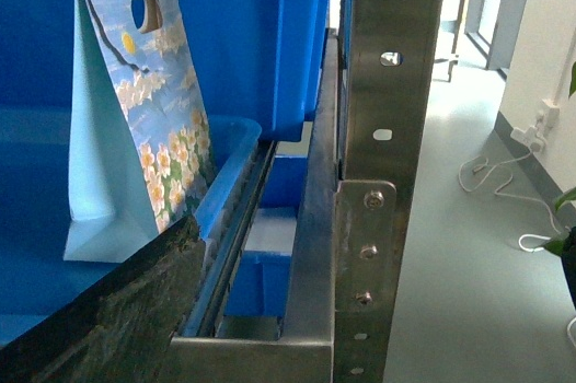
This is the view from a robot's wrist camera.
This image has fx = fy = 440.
Q1. The steel upright post at (x=405, y=25): offset from the fingertips, in the hand frame? (Unit: centimetres) Round it. Format: JSON Use signs: + is right and down and forward.
A1. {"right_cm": 2, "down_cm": 0, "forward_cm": 16}

